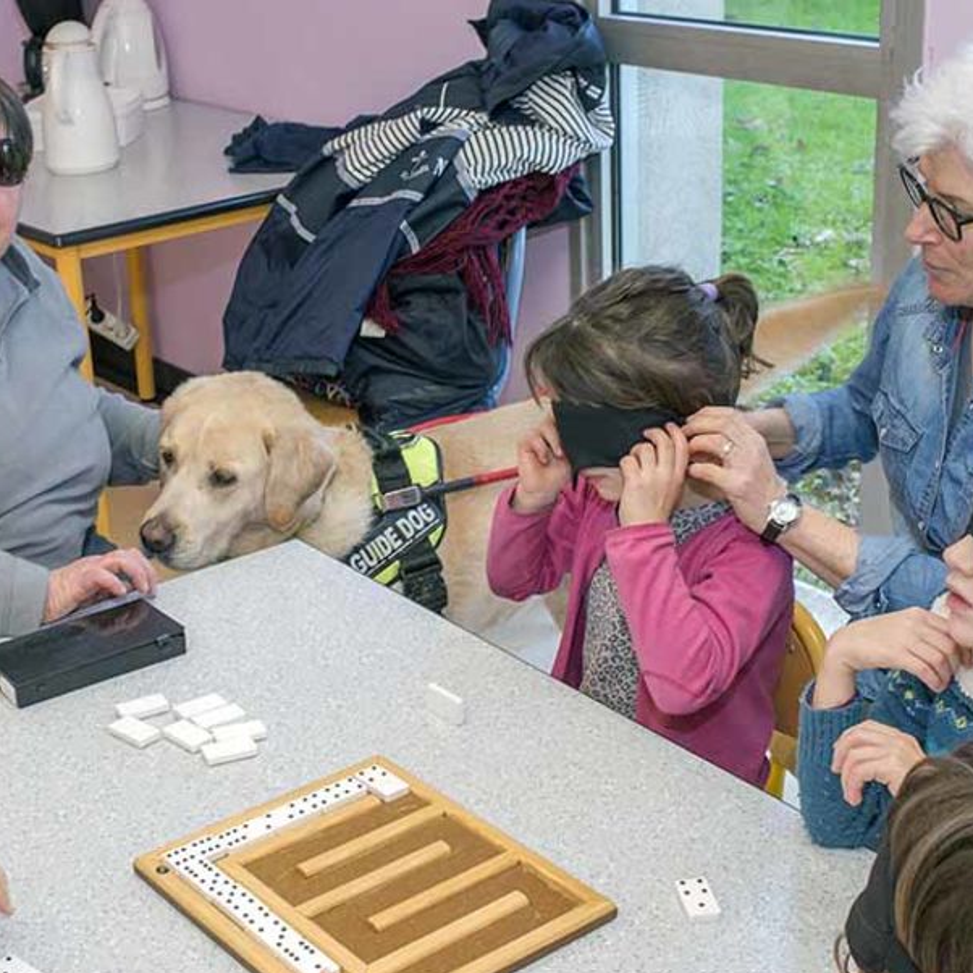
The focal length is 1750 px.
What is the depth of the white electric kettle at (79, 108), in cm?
394.3
